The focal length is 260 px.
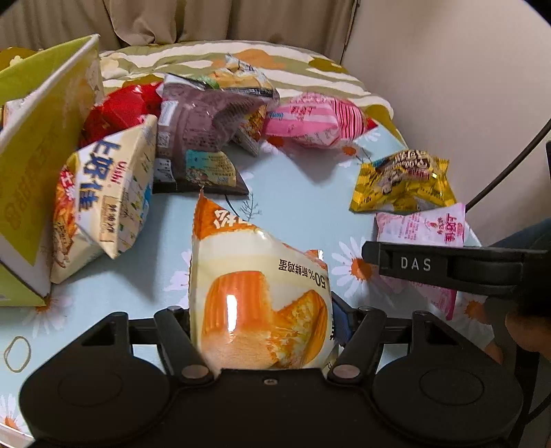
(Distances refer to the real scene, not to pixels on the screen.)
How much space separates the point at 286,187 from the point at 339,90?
2.503 feet

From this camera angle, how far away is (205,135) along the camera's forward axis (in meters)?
0.181

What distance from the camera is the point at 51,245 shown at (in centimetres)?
15.3

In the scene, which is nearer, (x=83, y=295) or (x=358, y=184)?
(x=83, y=295)

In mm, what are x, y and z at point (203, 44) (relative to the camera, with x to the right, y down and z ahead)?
(-286, -816, 819)

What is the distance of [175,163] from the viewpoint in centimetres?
19.5

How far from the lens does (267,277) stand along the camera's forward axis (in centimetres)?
9.4

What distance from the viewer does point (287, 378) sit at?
60 mm

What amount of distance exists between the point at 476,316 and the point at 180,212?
11.59 inches

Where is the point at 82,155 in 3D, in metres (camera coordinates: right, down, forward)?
(-0.131, -0.058, 0.136)

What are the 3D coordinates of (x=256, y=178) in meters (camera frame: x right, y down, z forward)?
(-0.015, -0.062, 0.257)

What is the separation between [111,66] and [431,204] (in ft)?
3.698

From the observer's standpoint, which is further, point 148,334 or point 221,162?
point 221,162

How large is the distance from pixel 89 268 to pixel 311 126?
9.67 inches

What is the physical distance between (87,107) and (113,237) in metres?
0.214

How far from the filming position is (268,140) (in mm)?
294

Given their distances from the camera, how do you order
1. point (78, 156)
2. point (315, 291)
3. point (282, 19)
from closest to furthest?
point (315, 291) < point (78, 156) < point (282, 19)

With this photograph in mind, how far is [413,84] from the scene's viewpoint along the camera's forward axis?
766 mm

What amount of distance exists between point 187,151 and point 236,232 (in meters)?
0.120

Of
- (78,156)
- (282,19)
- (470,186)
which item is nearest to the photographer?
(78,156)

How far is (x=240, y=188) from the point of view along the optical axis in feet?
0.743

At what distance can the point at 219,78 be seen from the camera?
0.748 feet
